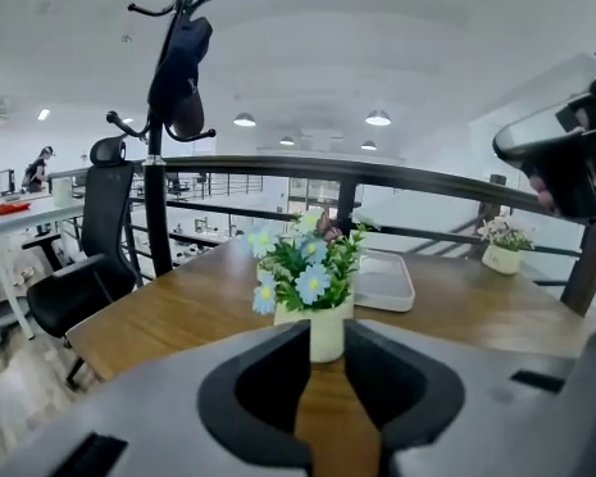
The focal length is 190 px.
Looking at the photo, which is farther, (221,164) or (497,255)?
(221,164)

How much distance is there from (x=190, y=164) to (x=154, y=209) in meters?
0.526

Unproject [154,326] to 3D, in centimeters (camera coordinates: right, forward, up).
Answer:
(-21.3, 24.6, -13.0)

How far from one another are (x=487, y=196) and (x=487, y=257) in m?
0.235

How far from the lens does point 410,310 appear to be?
306 millimetres

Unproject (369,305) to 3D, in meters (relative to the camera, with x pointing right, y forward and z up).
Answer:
(0.123, 0.315, -0.120)

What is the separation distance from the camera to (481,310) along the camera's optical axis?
0.915ft

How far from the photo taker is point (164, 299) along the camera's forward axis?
12.14 inches

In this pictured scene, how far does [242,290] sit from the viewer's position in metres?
0.360

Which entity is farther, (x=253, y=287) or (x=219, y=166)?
(x=219, y=166)

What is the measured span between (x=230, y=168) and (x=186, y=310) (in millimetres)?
630

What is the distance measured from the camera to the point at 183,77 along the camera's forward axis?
0.288 metres

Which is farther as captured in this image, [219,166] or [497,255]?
[219,166]

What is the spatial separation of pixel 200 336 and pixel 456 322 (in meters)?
0.412

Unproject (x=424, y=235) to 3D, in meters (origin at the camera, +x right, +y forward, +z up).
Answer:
(0.478, 0.640, 0.008)

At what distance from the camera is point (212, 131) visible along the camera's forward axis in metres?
0.416

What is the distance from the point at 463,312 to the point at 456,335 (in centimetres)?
8.3

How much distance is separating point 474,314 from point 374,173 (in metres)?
0.513

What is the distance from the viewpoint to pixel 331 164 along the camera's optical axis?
25.33 inches

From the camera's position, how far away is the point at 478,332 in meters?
0.229

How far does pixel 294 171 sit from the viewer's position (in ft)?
2.261
